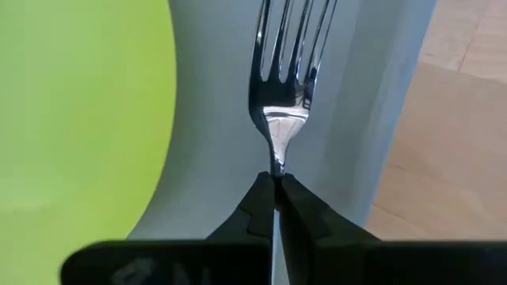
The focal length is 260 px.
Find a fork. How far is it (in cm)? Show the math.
Pixel: (280, 96)
Opposite edges: (250, 75), (313, 90)
Apparent size = √((313 − 250)² + (90 − 75)²) = 65 px
Real size ≈ 2.4 cm
Distance = focal length × real size ÷ apparent size = 260 × 2.4 ÷ 65 = 9.6 cm
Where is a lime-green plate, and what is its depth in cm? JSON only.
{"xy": [89, 58], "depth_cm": 12.9}
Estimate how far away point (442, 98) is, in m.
0.11
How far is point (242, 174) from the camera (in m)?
0.13
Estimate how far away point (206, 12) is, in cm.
11.8
